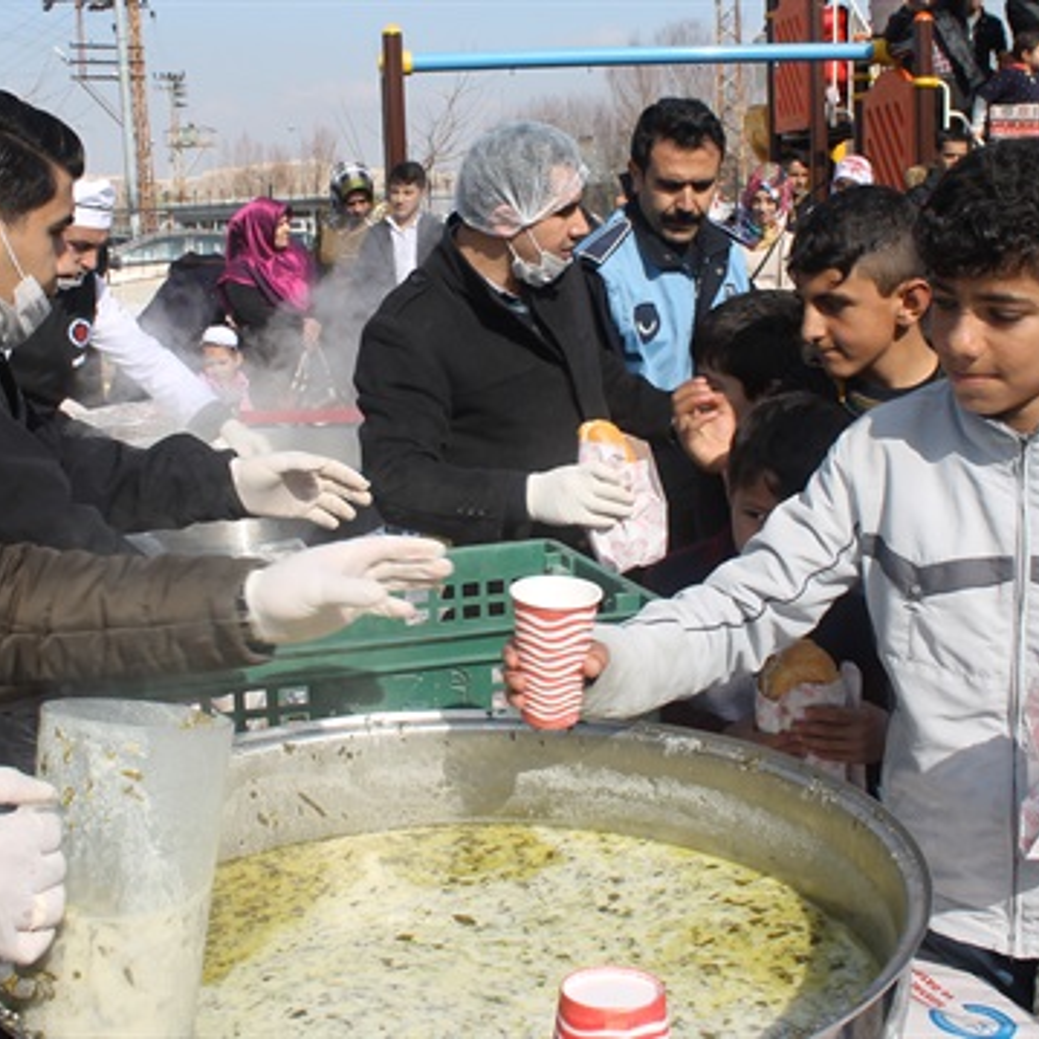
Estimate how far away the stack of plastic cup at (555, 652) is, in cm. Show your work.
Opposite edges: (555, 574), (555, 731)
Physical size ≈ 20.3 cm
Size in the image = 731 - 574 = 157 px
Focal length ≈ 1460 px
Depth = focal length * physical size / size in the image = 1460 * 20.3 / 157 = 188.8 cm
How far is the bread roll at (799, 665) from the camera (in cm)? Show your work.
Opposite edges: (757, 688), (837, 664)
Physical size ≈ 14.0 cm
Size in the image = sqrt((837 - 757)^2 + (688 - 664)^2) = 84 px
Depth = focal length * physical size / size in the image = 1460 * 14.0 / 84 = 243.3 cm
